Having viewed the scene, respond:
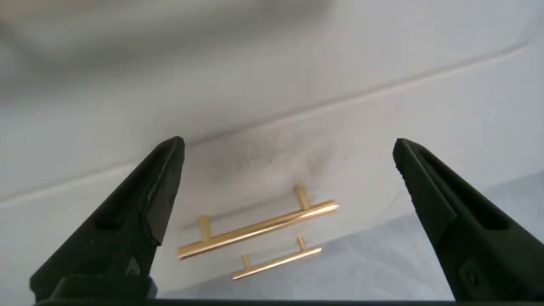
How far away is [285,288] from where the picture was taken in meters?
0.593

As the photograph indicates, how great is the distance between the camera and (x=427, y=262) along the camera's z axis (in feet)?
1.888

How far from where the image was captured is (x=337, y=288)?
0.585m

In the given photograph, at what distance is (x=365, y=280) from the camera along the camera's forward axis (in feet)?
1.910
